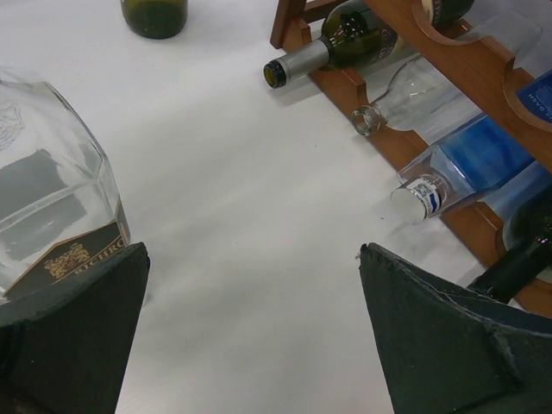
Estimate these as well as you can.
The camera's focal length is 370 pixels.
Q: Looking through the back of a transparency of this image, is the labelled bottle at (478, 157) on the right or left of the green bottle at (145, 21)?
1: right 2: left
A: 2
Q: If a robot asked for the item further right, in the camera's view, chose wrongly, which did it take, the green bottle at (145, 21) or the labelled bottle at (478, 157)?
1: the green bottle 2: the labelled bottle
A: 1
